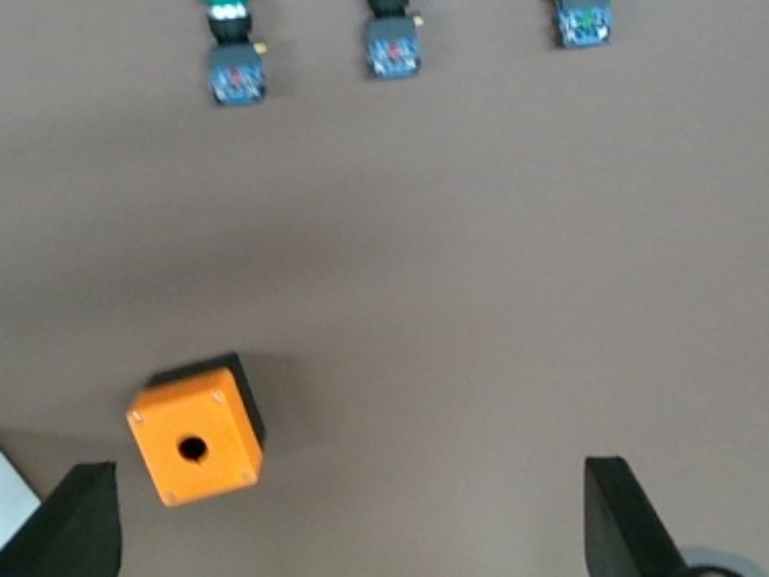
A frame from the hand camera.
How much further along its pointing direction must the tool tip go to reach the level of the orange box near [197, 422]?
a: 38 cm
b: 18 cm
a
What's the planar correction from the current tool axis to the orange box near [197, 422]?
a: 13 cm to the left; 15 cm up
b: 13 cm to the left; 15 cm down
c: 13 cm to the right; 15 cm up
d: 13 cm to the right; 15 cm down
b
